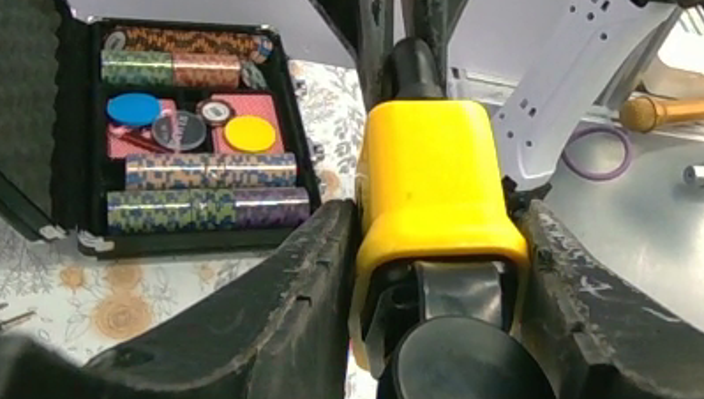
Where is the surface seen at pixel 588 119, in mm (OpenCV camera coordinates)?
(312, -105, 968)

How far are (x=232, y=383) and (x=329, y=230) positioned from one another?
0.198 feet

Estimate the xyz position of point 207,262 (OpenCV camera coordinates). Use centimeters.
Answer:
(-12.5, 5.3, 70.1)

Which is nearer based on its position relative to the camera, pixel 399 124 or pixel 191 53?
pixel 399 124

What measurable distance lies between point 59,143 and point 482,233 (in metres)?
0.647

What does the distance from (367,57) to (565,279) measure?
8.6 centimetres

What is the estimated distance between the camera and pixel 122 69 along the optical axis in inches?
30.74

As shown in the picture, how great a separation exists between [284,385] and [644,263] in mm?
805

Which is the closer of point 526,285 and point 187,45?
point 526,285

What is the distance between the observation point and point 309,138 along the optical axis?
83.0 cm

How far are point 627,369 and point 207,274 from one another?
64.4 centimetres

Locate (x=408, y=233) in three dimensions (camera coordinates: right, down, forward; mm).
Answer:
(9, 5, 117)

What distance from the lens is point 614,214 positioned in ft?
2.818

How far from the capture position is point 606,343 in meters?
0.079

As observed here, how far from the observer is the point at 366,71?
170 mm

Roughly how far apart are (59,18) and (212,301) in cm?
77.9

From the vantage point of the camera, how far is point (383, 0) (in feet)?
0.549

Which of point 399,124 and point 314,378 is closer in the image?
point 314,378

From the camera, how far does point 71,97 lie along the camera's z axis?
74.2cm

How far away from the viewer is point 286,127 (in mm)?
793

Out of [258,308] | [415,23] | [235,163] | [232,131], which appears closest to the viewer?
[258,308]

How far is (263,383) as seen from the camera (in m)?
0.077

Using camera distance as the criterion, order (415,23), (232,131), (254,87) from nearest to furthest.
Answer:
(415,23), (232,131), (254,87)
